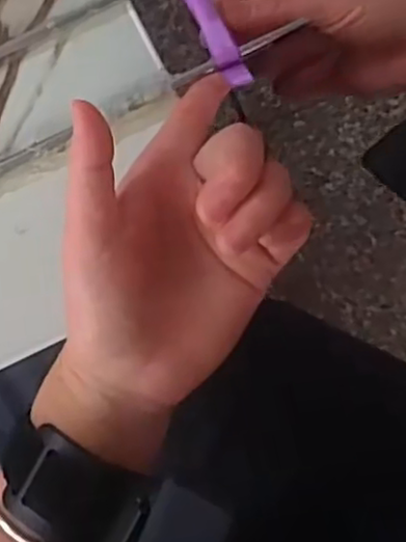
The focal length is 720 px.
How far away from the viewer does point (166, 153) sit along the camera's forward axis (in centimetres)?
29.6

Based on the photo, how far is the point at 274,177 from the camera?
0.918ft

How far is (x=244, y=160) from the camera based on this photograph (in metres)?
0.27

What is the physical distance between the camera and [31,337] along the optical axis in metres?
0.32

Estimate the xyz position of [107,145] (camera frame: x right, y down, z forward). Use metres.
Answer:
(-0.036, -0.047, 0.267)

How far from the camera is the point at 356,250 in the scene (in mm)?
1033

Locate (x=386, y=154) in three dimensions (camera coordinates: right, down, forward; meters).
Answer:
(0.091, -0.060, 0.369)

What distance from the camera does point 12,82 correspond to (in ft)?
1.04

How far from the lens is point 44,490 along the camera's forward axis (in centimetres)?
28.2

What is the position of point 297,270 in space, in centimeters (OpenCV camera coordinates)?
(12.7, -0.5, 102.5)

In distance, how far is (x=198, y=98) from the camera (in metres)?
0.31

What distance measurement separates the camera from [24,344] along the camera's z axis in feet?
1.04

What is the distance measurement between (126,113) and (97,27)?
0.148 feet

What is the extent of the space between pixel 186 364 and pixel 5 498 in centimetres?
8.6

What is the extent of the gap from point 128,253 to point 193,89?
0.09m

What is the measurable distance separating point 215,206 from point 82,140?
5.5cm

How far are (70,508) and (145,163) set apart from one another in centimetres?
13.6

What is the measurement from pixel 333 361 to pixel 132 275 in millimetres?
245
